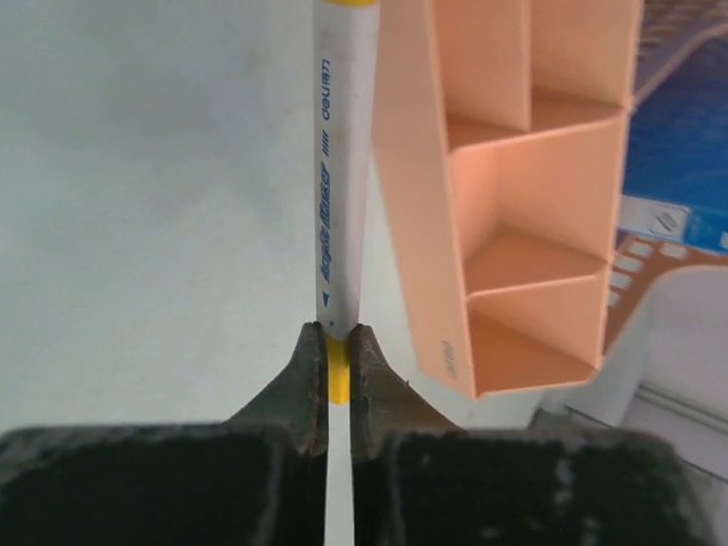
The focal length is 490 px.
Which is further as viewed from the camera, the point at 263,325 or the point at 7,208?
the point at 263,325

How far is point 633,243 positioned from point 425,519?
1.316 feet

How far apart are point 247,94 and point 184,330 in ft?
0.294

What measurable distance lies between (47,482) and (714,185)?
27.5 cm

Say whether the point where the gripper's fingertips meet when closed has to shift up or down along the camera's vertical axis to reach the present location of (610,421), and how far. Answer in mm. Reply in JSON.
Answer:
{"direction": "down", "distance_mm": 243}

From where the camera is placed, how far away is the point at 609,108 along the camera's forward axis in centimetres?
20.2

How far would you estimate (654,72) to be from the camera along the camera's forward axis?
0.221m

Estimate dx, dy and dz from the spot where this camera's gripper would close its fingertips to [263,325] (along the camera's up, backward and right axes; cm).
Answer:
(-0.5, -6.2, -3.8)

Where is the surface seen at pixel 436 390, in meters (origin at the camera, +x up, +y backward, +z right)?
(-0.084, -0.349, 0.051)

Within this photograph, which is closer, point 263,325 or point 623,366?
point 263,325

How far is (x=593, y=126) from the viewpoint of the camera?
0.651 feet

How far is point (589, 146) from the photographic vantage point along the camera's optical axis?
8.60 inches

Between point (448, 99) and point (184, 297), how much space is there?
13.7cm

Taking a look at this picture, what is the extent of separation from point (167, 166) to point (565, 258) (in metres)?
0.196

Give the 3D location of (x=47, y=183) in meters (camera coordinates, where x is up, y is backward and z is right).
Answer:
(0.025, -0.136, -0.090)

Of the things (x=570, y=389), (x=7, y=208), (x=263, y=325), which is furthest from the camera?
(x=570, y=389)

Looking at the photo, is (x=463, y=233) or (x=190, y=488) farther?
(x=463, y=233)

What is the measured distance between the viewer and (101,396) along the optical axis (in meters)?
0.166

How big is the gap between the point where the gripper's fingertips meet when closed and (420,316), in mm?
139

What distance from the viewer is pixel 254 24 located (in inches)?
6.57

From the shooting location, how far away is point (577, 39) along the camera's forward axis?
195mm

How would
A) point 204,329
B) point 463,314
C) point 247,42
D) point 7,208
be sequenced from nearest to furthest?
point 7,208, point 247,42, point 204,329, point 463,314

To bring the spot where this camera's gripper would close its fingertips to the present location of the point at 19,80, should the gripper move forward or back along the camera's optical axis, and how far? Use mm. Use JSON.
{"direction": "back", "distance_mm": 25}

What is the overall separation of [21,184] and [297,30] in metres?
0.107

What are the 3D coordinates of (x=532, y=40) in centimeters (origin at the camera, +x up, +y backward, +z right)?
(9.8, -20.6, 7.1)

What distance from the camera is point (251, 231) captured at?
0.192 metres

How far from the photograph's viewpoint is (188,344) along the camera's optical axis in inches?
7.31
